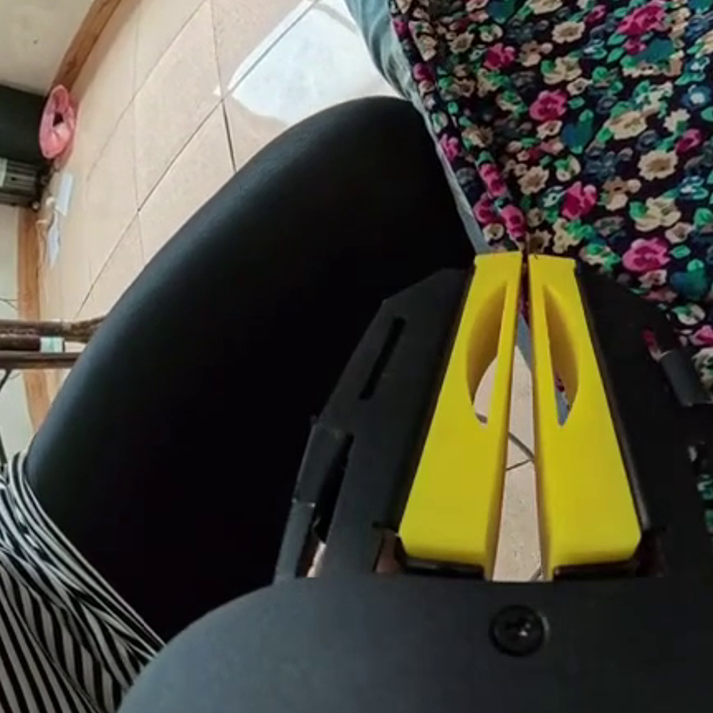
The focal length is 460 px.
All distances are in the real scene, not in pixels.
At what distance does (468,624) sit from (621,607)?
0.059ft

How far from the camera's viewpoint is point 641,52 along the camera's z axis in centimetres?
17.2

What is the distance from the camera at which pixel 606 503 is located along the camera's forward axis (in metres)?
0.06

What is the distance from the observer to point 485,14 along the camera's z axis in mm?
229

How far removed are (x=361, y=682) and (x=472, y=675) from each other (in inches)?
0.49

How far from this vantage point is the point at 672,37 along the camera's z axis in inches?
6.17

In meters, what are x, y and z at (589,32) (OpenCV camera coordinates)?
(0.116, -0.177, 0.189)

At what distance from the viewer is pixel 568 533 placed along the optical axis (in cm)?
6.1

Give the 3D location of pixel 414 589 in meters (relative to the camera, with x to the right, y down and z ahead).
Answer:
(0.005, 0.029, 0.055)

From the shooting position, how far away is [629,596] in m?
0.05

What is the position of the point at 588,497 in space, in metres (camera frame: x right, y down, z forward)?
(0.033, 0.023, 0.064)

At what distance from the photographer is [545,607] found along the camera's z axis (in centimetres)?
4.9

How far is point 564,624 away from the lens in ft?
0.15

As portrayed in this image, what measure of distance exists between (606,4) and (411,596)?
279 millimetres

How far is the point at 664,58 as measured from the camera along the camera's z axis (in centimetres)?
16.3
